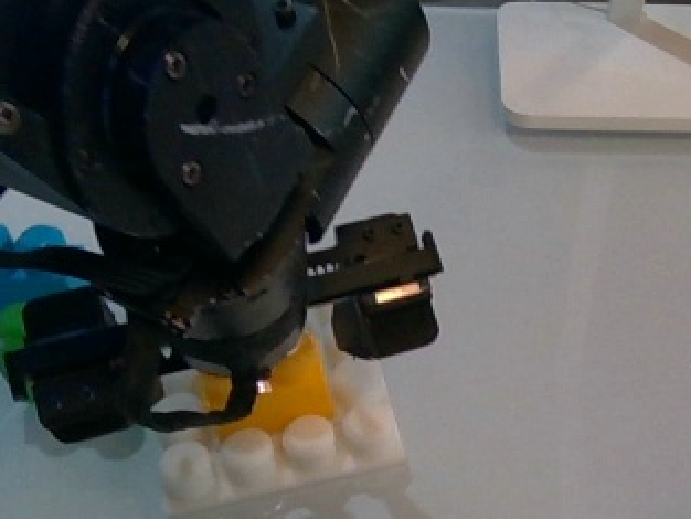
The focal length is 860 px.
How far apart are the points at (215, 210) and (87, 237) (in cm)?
3.9
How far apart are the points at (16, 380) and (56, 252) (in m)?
0.14
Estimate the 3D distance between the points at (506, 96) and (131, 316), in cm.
49.7
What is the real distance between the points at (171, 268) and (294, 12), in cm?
7.5
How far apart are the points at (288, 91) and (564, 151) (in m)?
0.47
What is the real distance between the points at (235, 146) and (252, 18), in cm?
4.8
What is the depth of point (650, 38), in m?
0.73
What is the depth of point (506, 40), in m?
0.71
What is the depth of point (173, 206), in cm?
19.0
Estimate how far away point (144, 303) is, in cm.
22.3
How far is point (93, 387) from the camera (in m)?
0.23
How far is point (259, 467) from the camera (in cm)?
45.7
